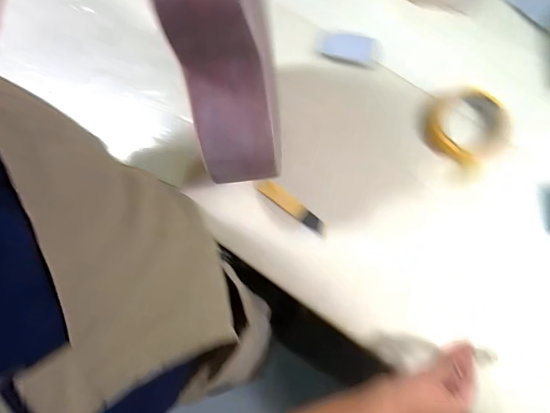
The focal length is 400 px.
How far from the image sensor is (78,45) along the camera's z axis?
2.030 feet

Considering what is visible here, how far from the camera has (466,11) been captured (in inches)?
21.92

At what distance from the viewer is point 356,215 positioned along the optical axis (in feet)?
1.72

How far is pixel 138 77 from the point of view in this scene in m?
0.58

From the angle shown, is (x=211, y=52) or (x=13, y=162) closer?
(x=13, y=162)

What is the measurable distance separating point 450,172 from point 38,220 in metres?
0.47

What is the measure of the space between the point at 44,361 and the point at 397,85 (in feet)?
1.65

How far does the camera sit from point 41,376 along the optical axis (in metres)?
0.17

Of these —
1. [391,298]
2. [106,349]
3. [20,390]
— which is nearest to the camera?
[20,390]

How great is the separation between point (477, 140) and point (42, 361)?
55.5 centimetres

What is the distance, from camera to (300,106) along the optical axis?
1.791 ft

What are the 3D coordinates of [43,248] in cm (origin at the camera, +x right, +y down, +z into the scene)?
(-10.5, 1.9, 18.9)

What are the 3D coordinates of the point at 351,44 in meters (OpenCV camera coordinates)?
(0.106, -0.222, 0.546)

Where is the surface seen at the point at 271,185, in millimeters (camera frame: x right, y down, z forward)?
(-3, -28, 529)

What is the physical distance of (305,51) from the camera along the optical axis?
55.5 cm

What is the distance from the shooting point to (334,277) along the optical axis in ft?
1.69

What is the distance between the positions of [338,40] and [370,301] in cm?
35.5

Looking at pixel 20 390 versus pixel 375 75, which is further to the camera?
pixel 375 75

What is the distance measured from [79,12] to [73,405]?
60.8 cm

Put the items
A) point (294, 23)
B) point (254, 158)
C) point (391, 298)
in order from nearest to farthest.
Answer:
point (254, 158), point (391, 298), point (294, 23)

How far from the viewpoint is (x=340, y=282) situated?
0.51 meters

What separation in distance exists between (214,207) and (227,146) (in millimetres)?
166

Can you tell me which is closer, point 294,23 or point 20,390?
point 20,390
